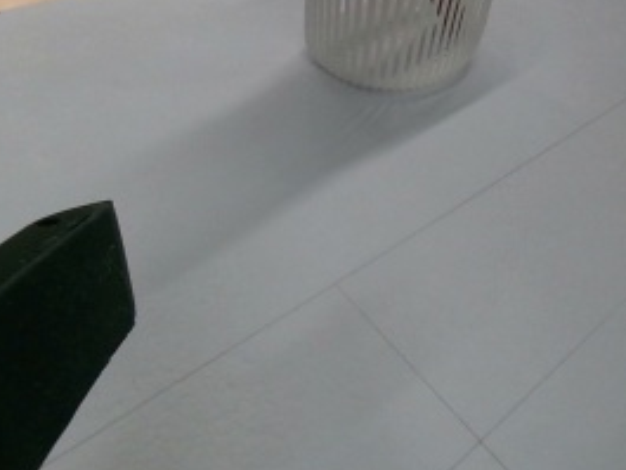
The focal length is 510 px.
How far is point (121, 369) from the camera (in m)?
0.206
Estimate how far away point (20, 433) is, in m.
0.062
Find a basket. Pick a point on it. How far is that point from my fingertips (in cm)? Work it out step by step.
Where the fingertips would meet: at (372, 244), depth ≈ 10.8 cm
Basket: at (398, 31), depth ≈ 29.3 cm
Forward = object depth - fingertip depth = 29.3 - 10.8 = 18.5 cm
Right of the fingertips ≈ 2.3 cm
Down from the fingertips ≈ -13.0 cm
Distance = √(forward² + right² + down²) = √(18.5² + 2.3² + (-13.0)²) = 22.7 cm
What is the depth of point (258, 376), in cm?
21.1
